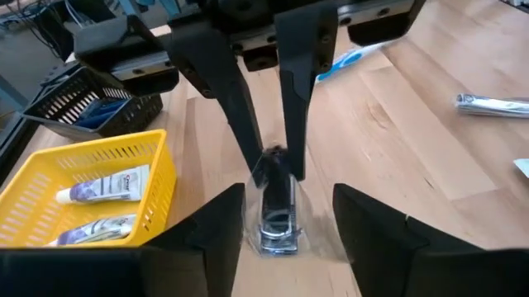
I need the offset from my fingertips to the yellow bin at (35, 219) along my own left/right, up/down and forward/back axes. A rough figure will do. -> Left: 24 centimetres, down: 10 centimetres and forward: 12 centimetres.
In which lateral direction, left or right, does the black bin at (55, 110) sit relative to the gripper? -> Left.
In the approach direction, what's the distance between the fingertips and the black bin at (55, 110)? A rough figure will do. -> Approx. 27 centimetres.
